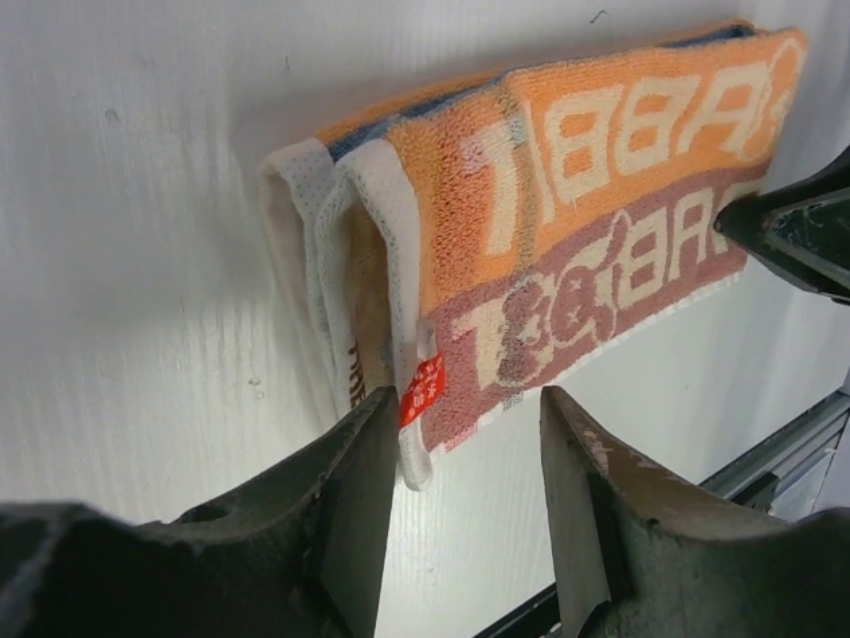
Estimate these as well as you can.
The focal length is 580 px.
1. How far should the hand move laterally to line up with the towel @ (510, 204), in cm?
Right: 1.4 cm
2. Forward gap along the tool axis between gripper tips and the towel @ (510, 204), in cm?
6.8 cm
